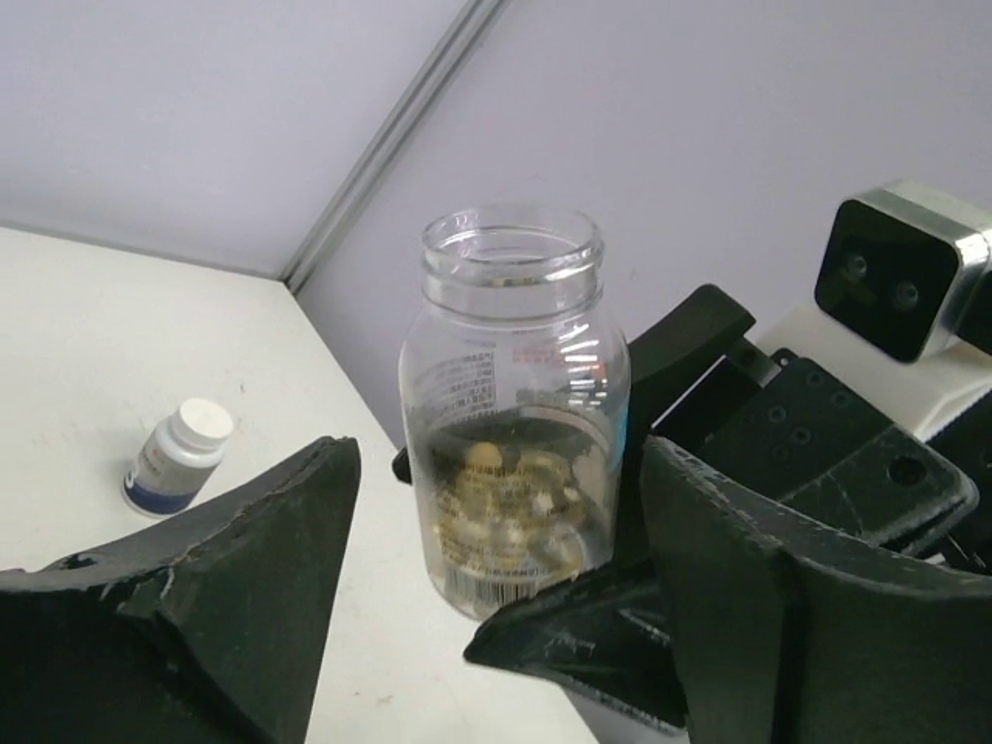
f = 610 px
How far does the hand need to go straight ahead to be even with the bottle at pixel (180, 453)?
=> approx. 14.4 cm
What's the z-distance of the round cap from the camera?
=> approx. 42.3 cm
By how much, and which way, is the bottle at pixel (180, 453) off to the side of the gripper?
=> left: 22.2 cm
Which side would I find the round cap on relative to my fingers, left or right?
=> left
